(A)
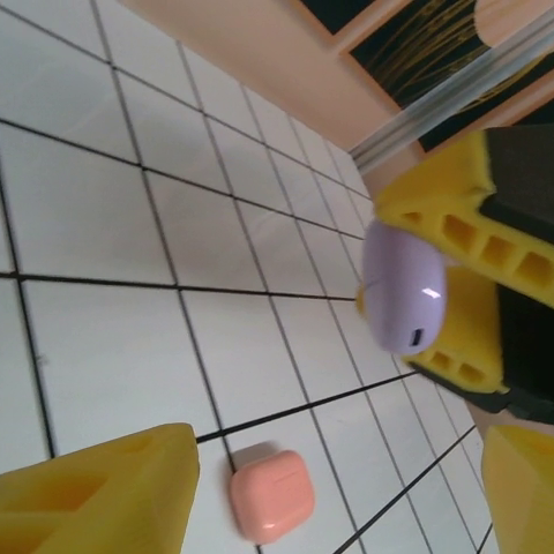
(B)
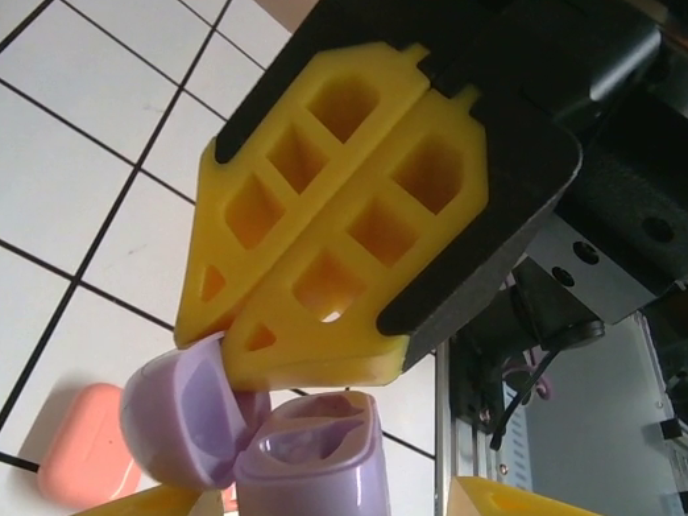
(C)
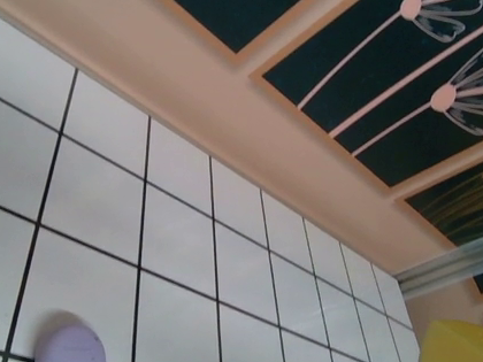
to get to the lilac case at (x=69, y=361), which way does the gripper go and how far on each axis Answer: left 8.0cm / down 16.6cm / forward 14.0cm
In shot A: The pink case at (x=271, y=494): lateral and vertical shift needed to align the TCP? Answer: left 3.8cm / down 15.5cm
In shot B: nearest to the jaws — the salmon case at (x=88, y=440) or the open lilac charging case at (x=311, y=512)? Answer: the open lilac charging case
